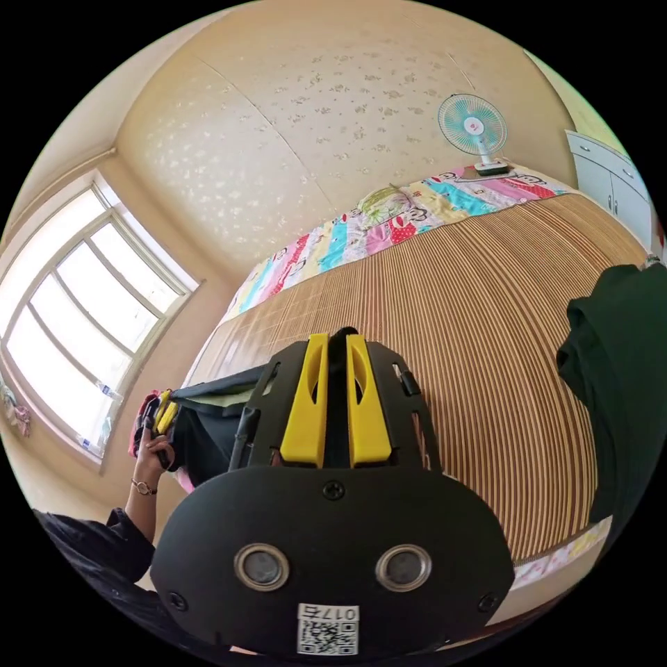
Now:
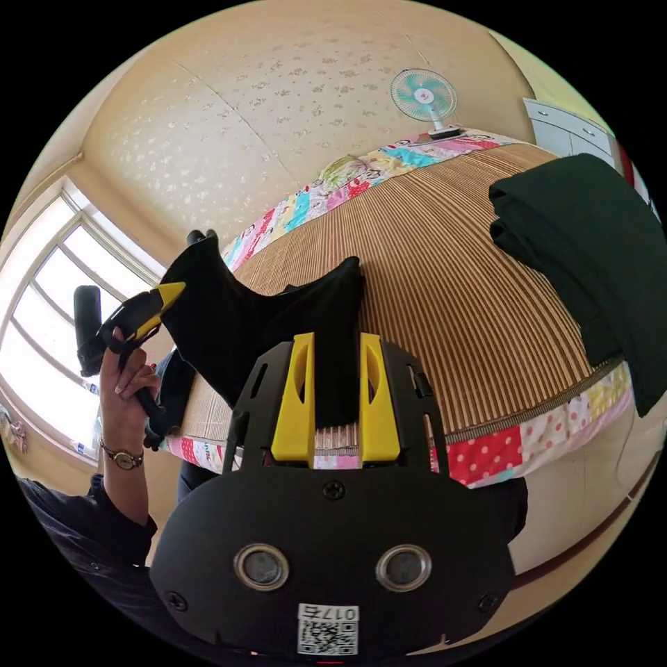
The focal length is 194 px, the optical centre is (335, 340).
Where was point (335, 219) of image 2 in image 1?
[376, 269]
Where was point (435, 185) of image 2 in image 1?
[491, 246]
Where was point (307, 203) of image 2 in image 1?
[344, 237]
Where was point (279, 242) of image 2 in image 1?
[312, 283]
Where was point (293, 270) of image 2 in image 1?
[327, 324]
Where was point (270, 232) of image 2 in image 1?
[303, 264]
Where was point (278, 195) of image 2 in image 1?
[314, 220]
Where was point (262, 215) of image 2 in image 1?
[295, 239]
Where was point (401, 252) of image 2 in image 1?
[457, 341]
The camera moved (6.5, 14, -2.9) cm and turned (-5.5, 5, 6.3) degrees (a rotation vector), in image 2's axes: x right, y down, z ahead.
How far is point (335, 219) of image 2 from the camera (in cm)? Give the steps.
In image 1: (376, 269)
Lens distortion: too large to triangulate
Depth by eye ≈ 67.0 cm
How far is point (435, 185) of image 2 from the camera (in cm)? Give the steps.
In image 1: (491, 246)
Lens distortion: too large to triangulate
Depth by eye ≈ 46.9 cm
